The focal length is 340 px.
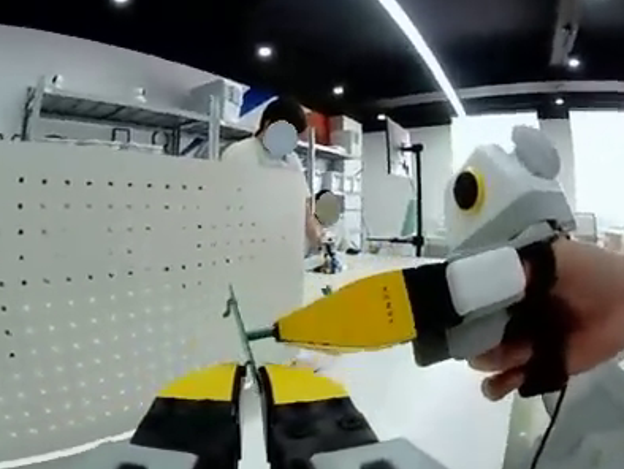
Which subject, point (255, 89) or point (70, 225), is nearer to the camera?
point (70, 225)

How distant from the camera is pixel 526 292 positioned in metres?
0.126

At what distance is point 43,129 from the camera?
73.69 inches

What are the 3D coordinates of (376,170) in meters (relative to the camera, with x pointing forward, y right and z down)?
(5.589, 1.116, -1.066)

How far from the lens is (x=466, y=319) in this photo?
11.4 centimetres

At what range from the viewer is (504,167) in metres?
0.159

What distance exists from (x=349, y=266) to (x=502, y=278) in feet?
5.343

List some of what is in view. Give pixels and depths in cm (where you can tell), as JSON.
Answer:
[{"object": "white perforated mounting plate", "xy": [48, 295], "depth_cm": 26.0}, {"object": "green hook", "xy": [236, 324]}]

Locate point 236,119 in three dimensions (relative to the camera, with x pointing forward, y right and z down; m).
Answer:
(3.002, -0.697, -1.095)

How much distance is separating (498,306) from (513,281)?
0.037ft

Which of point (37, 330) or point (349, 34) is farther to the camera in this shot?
point (349, 34)

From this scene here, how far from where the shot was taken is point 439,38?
3272 millimetres

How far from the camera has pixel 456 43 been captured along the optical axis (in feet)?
10.913

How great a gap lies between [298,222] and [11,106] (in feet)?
8.458

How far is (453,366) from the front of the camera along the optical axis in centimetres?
59.6

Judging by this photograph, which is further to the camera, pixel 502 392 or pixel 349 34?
pixel 349 34

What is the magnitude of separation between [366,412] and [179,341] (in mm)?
300

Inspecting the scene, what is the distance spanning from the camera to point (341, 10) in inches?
111.59
